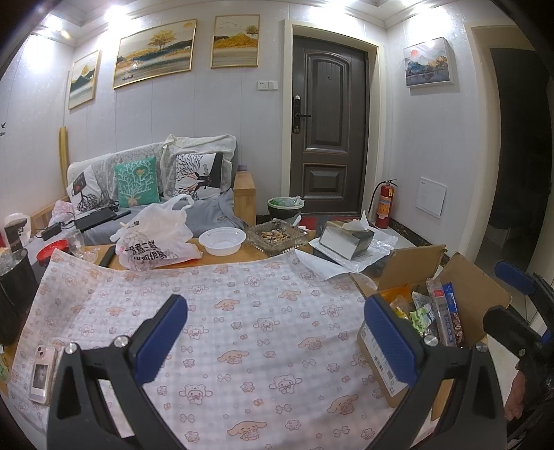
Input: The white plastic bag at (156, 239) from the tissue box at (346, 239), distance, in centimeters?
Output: 46.8 cm
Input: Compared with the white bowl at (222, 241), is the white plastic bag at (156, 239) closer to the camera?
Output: yes
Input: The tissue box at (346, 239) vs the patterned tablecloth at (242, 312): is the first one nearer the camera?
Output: no
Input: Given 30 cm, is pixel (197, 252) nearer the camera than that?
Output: no
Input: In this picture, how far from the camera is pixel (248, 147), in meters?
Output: 1.704 m
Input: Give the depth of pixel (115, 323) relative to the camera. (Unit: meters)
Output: 0.323 m
